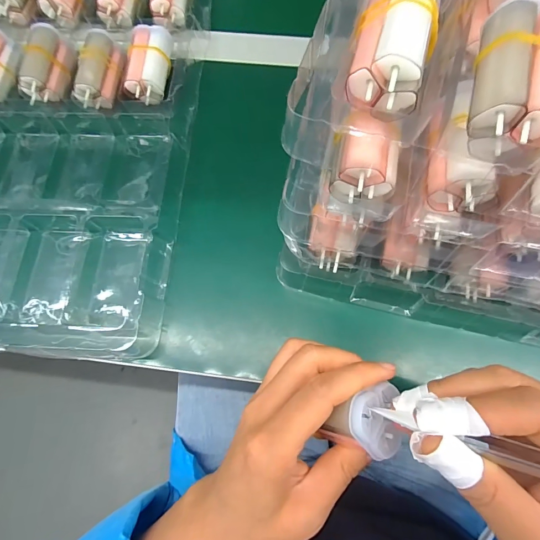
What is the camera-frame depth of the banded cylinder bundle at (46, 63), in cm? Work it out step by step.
Opposite edges: (47, 23), (32, 104)
Physical size across the view ≈ 7.5 cm
Size in the image = sqrt((47 - 32)^2 + (104 - 23)^2) = 82 px
Focal length ≈ 330 px
Depth = focal length * physical size / size in the image = 330 * 7.5 / 82 = 30.2 cm
